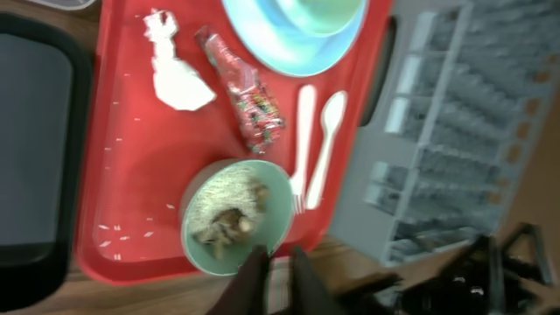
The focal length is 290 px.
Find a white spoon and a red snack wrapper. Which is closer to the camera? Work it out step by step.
White spoon: at (333, 110), depth ~ 35.3 cm
Red snack wrapper: at (254, 101), depth ~ 29.0 cm
Comparison: 29.0 < 35.3
Closer: red snack wrapper
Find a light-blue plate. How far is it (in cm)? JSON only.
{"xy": [298, 55], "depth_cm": 30.5}
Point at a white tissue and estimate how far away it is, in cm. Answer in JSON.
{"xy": [184, 91], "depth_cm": 22.5}
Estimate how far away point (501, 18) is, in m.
0.437
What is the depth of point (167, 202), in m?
0.269
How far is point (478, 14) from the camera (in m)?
0.389
